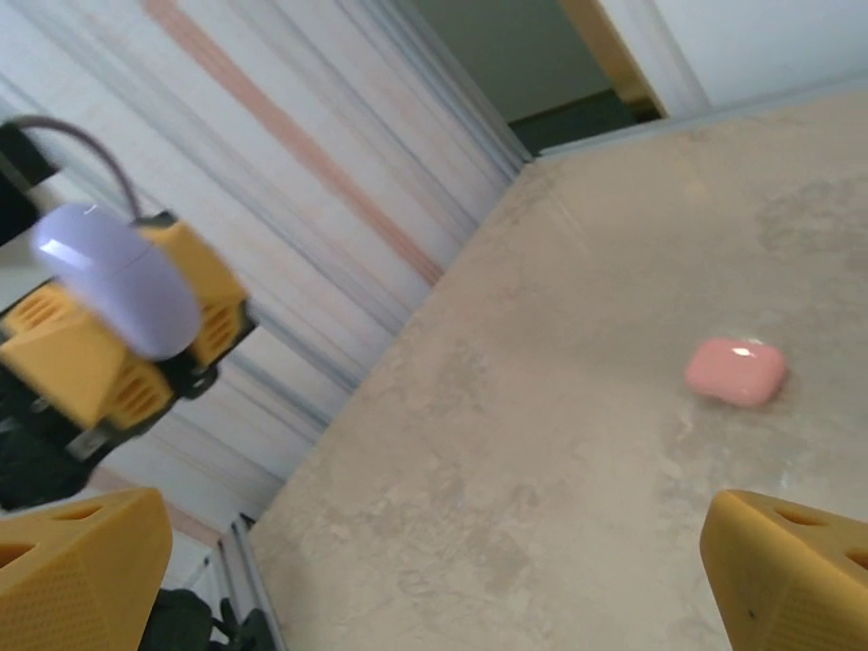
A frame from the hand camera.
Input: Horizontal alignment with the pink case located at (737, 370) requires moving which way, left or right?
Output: Easy: right.
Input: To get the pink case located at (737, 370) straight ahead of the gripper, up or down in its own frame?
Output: The gripper should go down.
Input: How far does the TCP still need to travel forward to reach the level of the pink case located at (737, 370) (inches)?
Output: Around 9.2 inches forward.
